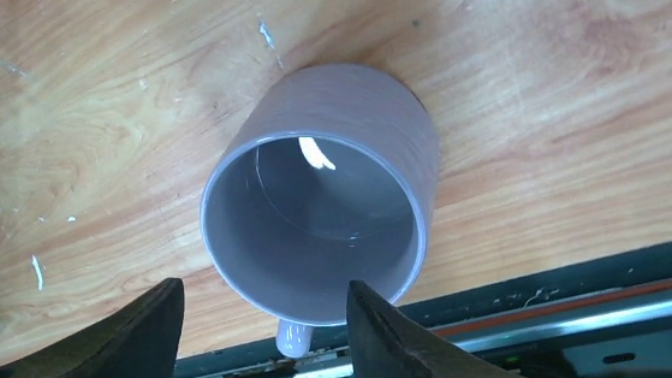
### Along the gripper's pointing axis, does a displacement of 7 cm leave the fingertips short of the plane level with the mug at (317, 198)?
yes

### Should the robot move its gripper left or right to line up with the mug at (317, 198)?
right

